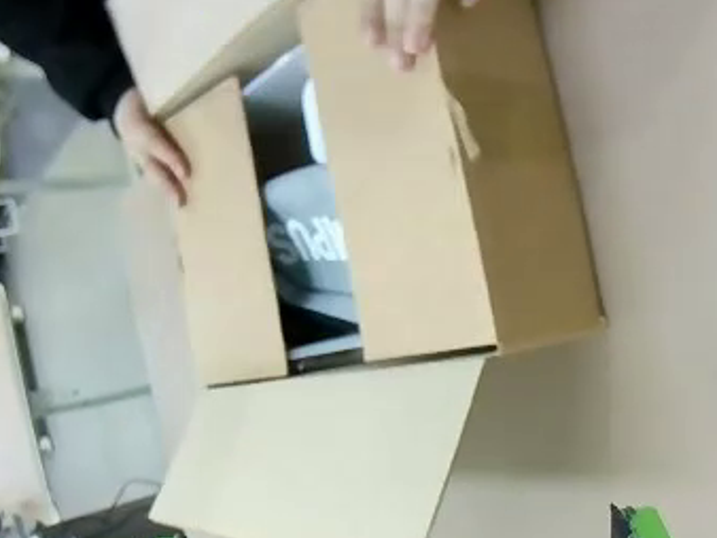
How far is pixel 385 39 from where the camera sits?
0.40 m

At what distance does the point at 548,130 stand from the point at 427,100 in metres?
0.08

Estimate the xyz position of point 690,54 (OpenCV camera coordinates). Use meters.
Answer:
(0.174, -0.119, 0.378)

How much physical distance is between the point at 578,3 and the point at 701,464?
0.903ft

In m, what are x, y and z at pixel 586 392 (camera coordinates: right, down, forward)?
(0.141, 0.074, 0.459)

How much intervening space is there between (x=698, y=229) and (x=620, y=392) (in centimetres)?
11.1

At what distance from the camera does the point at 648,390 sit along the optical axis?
423 mm

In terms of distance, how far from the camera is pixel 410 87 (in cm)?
41.9

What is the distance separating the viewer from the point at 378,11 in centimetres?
39.5

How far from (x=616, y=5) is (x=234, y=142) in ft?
0.99

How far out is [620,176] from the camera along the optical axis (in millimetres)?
423

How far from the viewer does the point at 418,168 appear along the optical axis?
0.42 m

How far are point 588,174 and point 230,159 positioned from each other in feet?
0.91

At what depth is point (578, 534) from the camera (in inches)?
18.67

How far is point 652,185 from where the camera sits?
0.41m

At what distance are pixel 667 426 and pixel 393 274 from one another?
0.594 feet

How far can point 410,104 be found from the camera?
419 millimetres

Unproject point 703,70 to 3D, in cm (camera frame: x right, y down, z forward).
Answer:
(17.9, -10.8, 37.2)
